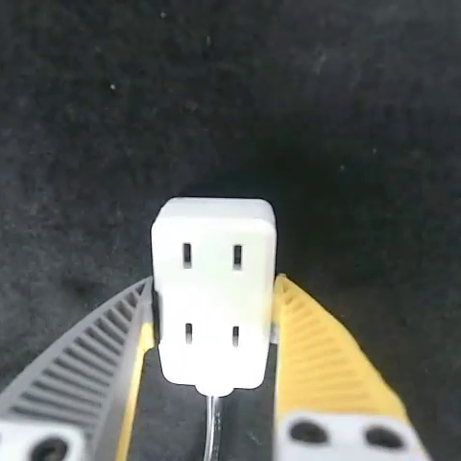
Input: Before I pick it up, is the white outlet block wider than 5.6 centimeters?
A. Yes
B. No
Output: B
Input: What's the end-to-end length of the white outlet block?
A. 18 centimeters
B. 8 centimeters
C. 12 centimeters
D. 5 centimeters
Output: D
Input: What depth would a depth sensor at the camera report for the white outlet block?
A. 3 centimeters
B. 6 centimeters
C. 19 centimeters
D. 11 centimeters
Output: D
